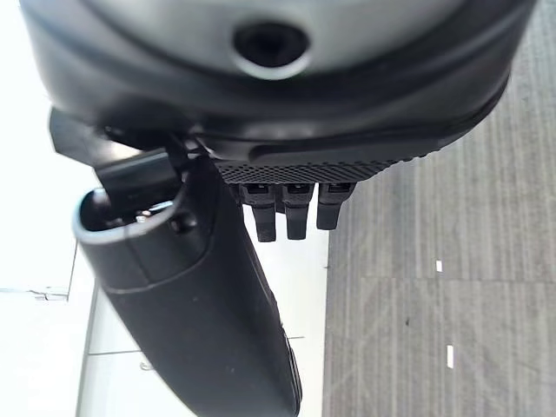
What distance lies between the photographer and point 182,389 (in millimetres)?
68

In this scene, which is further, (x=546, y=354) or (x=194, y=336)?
(x=546, y=354)

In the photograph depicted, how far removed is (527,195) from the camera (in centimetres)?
54.8

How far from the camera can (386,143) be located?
0.060m

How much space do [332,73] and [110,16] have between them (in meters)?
0.035

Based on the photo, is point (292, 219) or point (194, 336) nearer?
point (194, 336)

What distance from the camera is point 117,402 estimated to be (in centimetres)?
58.7

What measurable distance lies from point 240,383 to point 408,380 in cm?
81.4

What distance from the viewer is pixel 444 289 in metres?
0.657

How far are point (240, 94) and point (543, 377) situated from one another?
746 millimetres

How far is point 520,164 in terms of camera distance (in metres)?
0.565

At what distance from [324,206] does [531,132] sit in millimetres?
669

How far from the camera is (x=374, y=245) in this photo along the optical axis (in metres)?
0.848

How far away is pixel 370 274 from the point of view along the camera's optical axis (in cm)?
84.4

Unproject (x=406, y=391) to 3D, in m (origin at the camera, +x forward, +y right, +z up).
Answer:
(0.696, 0.341, -0.459)

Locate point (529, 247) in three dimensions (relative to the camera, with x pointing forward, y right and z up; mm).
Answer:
(534, 516, -59)

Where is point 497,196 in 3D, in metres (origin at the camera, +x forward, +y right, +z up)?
(0.593, 0.497, 0.049)

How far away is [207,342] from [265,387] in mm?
26

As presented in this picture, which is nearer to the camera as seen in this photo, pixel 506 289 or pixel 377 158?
pixel 377 158

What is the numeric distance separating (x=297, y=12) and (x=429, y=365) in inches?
32.68

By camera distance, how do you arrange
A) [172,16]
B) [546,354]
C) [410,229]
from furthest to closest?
[410,229] → [546,354] → [172,16]

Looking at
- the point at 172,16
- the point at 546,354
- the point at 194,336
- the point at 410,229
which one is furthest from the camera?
the point at 410,229

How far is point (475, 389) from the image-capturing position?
572mm
